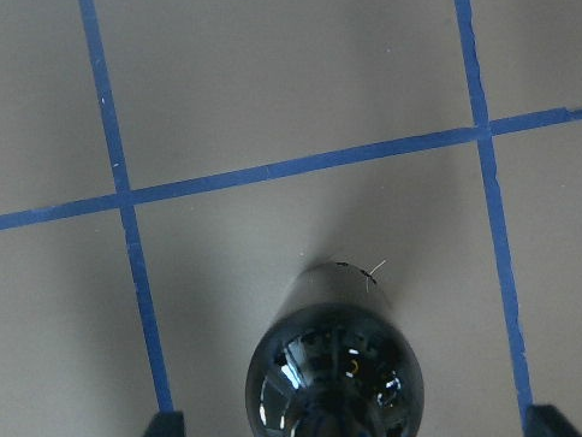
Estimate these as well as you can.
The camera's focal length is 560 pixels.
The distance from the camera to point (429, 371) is 37cm.
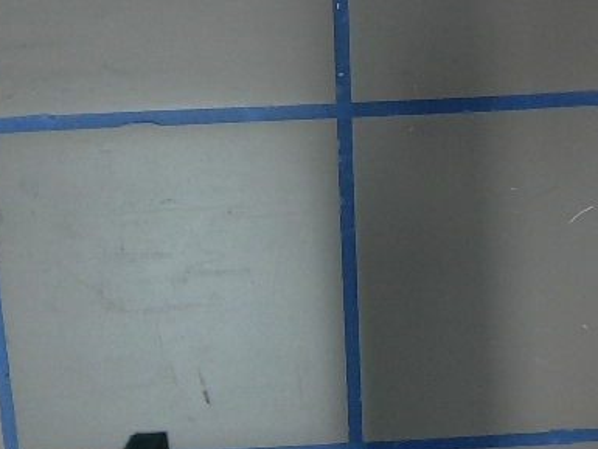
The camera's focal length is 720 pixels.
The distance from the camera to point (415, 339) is 50cm.
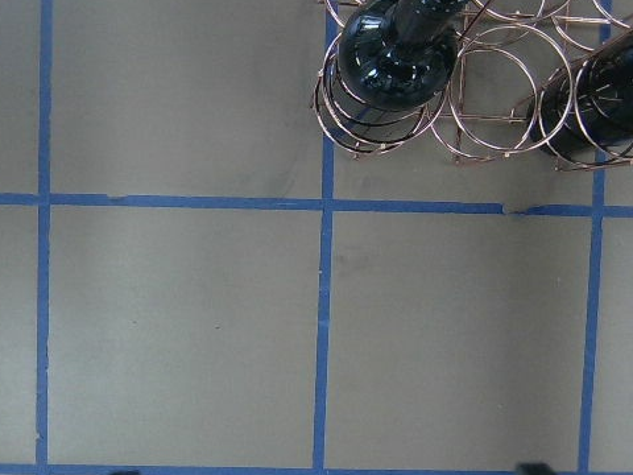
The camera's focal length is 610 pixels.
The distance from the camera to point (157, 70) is 52cm.
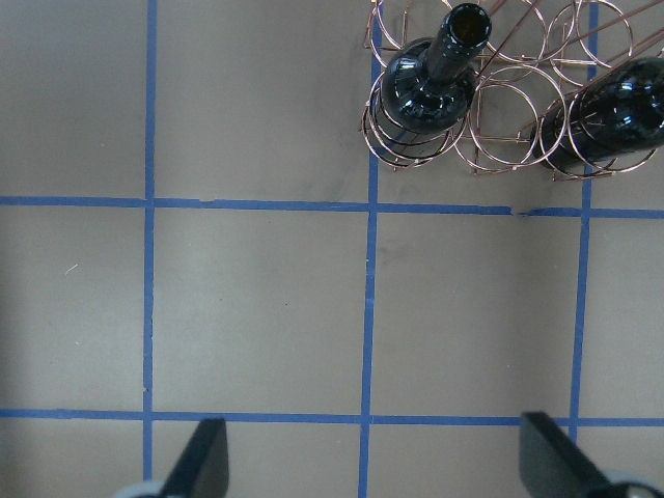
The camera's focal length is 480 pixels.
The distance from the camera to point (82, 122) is 52cm.
